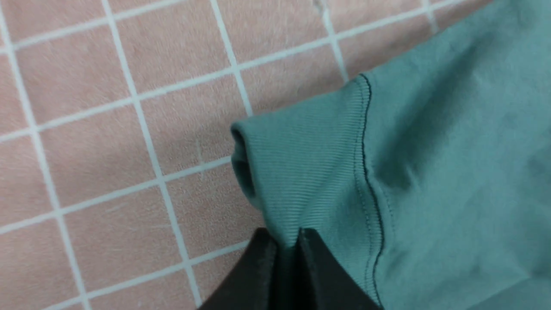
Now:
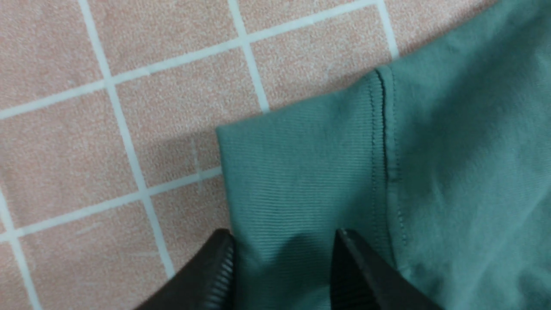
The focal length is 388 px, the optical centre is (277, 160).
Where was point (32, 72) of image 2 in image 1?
[78, 91]
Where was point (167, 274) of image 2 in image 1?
[177, 242]
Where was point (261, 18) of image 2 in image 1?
[247, 52]
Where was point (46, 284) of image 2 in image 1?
[83, 251]
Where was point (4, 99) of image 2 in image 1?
[57, 110]
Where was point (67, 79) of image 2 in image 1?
[104, 96]
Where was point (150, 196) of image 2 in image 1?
[165, 182]
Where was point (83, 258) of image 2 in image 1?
[113, 230]
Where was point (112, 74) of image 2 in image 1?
[138, 93]
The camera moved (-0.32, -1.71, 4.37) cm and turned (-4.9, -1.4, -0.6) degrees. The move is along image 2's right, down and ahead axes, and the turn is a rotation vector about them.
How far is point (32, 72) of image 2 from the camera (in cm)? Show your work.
Match in image 1: (78, 91)
Lens distortion: small
Corrected for the turn = (78, 91) rotated by (4.9, 1.4, 0.6) degrees = (87, 55)
Parallax in x = 87 − 32 = 55 px
Pixels from centre = 87 − 277 = -190 px
Depth = (focal length × move right − pixels from centre × move ahead) ÷ parallax = (388 × (-0.32) − (-190) × 4.37) ÷ 55 = (-124.16 − (-830.3)) ÷ 55 = 706.14 ÷ 55 = 12.8 cm
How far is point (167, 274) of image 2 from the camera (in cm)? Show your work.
Match in image 1: (177, 242)
Lens distortion: small
Corrected for the turn = (177, 242) rotated by (4.9, 1.4, 0.6) degrees = (188, 207)
Parallax in y = 207 − 274 = -67 px
Pixels from centre = 207 − 160 = 47 px
Depth = (focal length × move down − pixels from centre × move ahead) ÷ parallax = (388 × (-1.71) − 47 × 4.37) ÷ (-67) = (-663.48 − 205.39) ÷ (-67) = -868.87 ÷ (-67) = 13.0 cm
